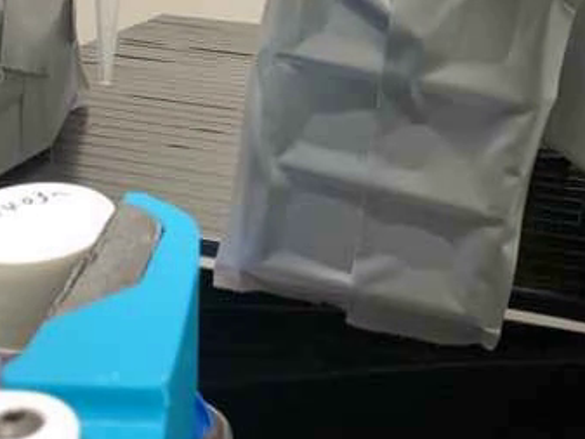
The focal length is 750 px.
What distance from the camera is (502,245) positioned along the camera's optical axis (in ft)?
0.775

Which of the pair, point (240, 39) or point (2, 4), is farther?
point (240, 39)

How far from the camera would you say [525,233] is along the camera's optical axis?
1.025 feet

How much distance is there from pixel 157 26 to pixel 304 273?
1.697 feet

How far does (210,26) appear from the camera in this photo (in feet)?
2.373

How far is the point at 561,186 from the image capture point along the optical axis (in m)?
0.372

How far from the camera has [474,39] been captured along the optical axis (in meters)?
0.212

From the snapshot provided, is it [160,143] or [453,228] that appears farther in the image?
[160,143]

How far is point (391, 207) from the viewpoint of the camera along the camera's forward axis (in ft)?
0.782

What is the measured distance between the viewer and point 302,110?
0.230 meters

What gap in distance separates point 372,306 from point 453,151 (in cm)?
6.1

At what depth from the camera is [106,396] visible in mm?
74

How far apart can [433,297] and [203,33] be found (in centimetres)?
50.4

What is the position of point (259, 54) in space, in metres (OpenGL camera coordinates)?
(-0.010, 0.050, -0.227)

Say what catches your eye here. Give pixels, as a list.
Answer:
- small white cap (28, 255)

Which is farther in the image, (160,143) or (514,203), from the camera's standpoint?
(160,143)

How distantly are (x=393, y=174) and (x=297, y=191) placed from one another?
31mm

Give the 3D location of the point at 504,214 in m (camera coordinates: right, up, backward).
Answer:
(0.063, 0.002, -0.232)
